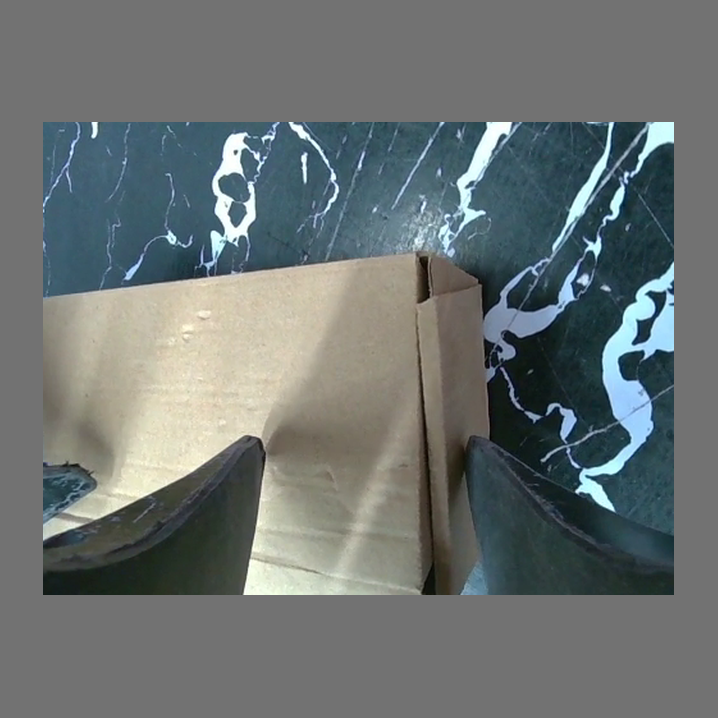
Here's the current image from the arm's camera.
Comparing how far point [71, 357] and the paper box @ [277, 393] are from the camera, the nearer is the paper box @ [277, 393].
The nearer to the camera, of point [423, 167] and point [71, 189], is point [423, 167].
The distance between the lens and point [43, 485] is 172 millimetres.
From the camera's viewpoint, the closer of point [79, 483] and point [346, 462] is point [346, 462].
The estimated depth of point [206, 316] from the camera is 162 millimetres.
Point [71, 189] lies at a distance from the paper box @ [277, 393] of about 193 millimetres.
